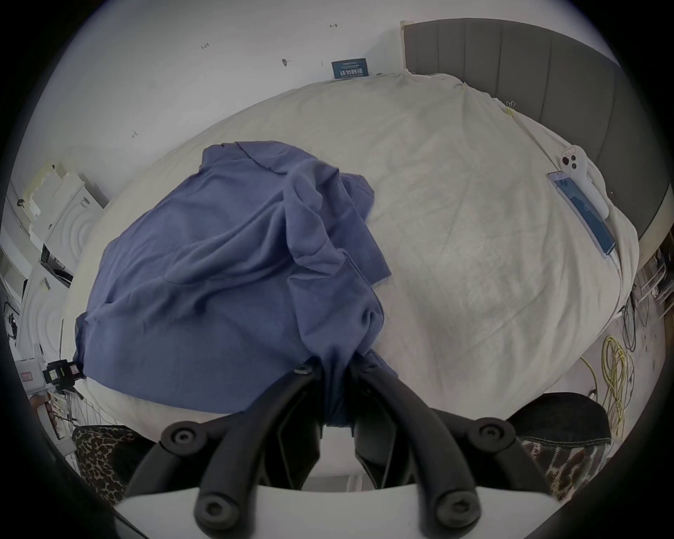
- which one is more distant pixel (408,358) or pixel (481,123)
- pixel (481,123)
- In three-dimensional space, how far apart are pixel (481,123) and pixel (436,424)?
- 0.430 m
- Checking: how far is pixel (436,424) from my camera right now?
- 0.046 m
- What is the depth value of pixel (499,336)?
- 0.113 m
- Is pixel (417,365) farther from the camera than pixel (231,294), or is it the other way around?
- pixel (231,294)
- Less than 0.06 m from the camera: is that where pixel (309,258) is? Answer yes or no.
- no
